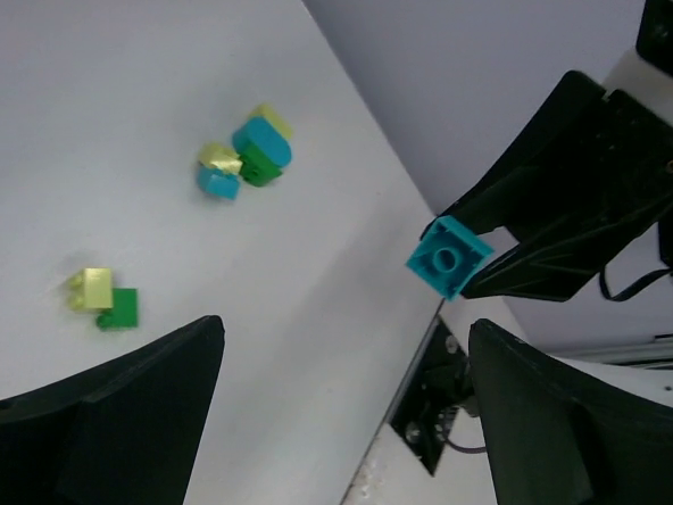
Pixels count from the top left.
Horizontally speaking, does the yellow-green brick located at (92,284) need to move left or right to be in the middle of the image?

right

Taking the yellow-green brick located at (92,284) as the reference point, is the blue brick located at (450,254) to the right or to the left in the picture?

right

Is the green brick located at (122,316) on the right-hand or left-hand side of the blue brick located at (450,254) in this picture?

left

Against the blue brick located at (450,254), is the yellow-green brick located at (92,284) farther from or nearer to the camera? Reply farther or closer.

farther

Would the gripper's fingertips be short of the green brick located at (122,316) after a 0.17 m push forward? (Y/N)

N

